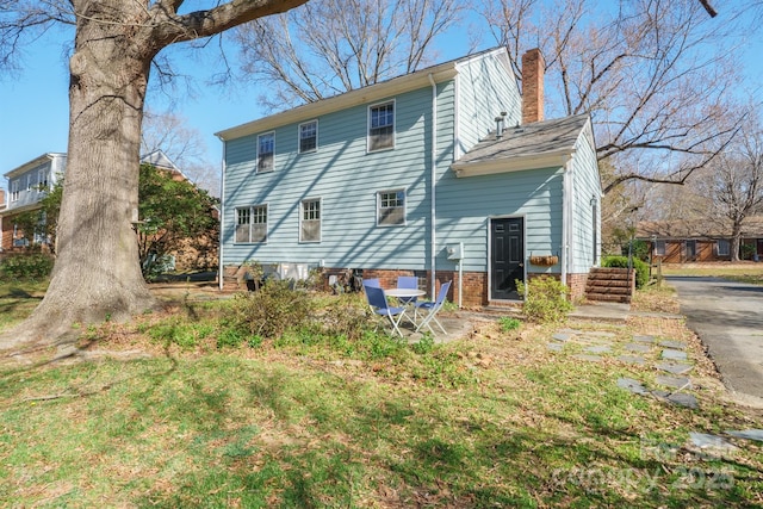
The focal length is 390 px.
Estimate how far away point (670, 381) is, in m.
4.168
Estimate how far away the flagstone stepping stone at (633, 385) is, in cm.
408.6
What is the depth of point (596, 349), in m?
5.543
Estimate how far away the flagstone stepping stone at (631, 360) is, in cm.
503.9
